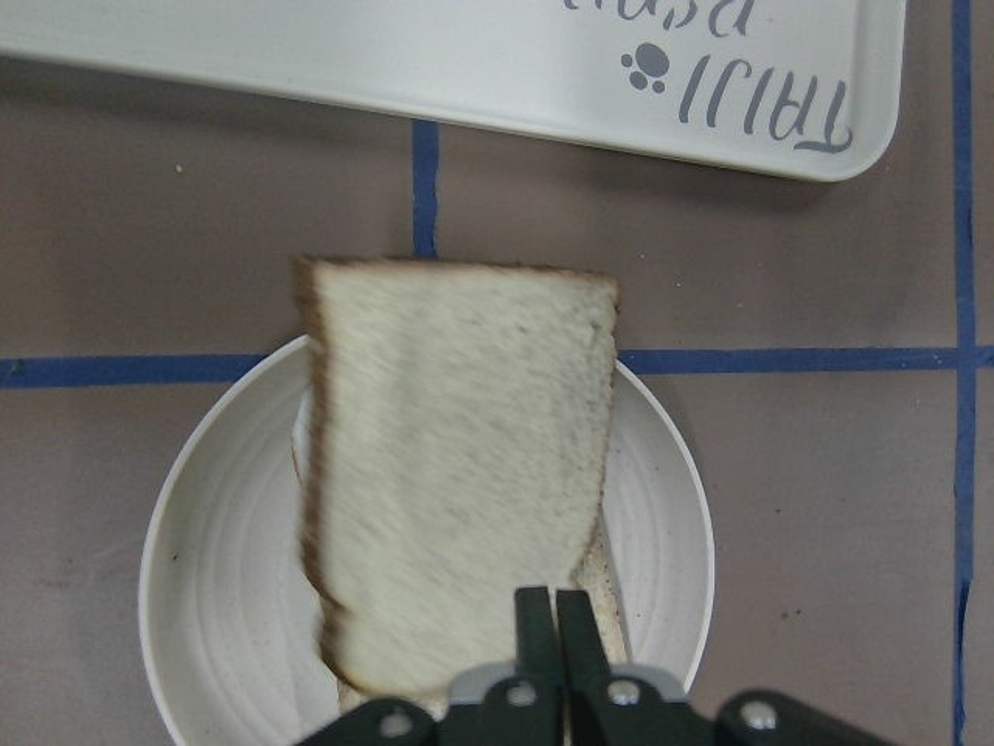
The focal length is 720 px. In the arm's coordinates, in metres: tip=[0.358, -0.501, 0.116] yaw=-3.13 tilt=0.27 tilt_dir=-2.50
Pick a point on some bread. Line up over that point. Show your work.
Bread: pixel (460, 387)
Spot straight below the gripper: (496, 572)
Offset right in the image ≈ -0.010 m
Offset up in the image ≈ 0.056 m
Image right, in the arm's axes = (cos(yaw), sin(yaw)) = (cos(-3.13), sin(-3.13)) = (-1.000, -0.012)
Image up, in the arm's axes = (-sin(yaw), cos(yaw)) = (0.012, -1.000)
Move = offset right × image right + offset up × image up = -0.010 × (-1.000, -0.012) + 0.056 × (0.012, -1.000) = (0.011, -0.056) m
Target = tip + move = (0.358, -0.501) + (0.011, -0.056) = (0.369, -0.557) m
Length of the move = √(0.011² + (-0.056)²) = 0.057 m
Lined up before the move (within 0.02 m)? 0.057 ≥ 0.02, so no
